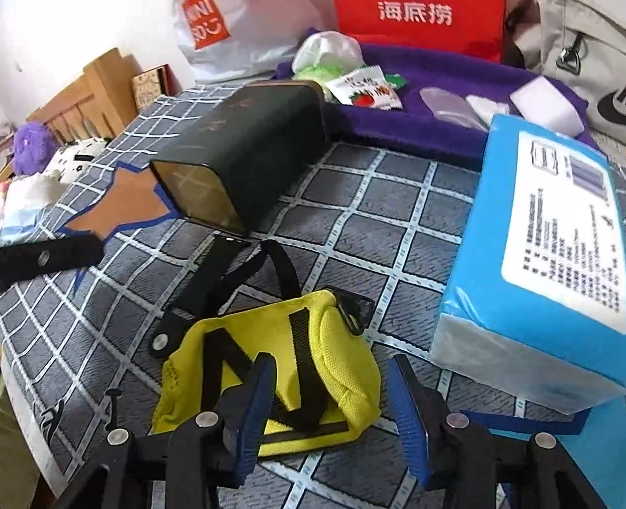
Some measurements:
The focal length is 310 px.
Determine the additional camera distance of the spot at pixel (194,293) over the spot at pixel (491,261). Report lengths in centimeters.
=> Roughly 8.3 centimetres
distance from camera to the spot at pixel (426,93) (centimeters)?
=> Roughly 25.3 centimetres
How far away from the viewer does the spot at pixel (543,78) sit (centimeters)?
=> Roughly 20.7 centimetres
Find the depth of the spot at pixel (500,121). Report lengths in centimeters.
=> Roughly 15.1 centimetres
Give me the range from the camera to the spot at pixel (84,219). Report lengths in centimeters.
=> Roughly 27.5 centimetres
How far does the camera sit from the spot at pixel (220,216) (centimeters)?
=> Roughly 20.0 centimetres
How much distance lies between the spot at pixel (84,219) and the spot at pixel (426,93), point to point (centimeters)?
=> Roughly 38.2 centimetres
